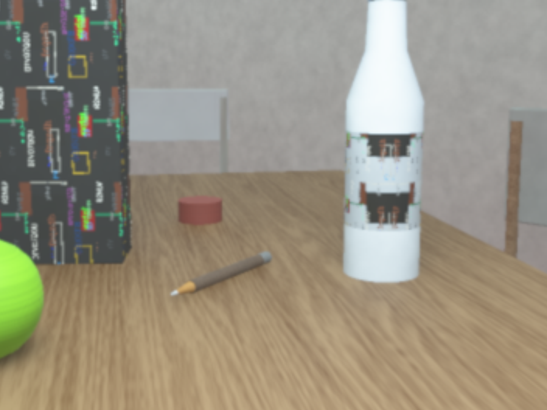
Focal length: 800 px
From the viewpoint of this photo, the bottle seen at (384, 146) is 24 in away.
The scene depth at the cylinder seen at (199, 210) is 33 in.
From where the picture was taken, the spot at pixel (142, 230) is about 32 in away.
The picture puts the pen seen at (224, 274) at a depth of 24 in.
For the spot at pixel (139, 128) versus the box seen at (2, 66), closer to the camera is the box seen at (2, 66).
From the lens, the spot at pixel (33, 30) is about 25 in away.
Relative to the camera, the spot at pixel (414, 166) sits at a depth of 24 in.
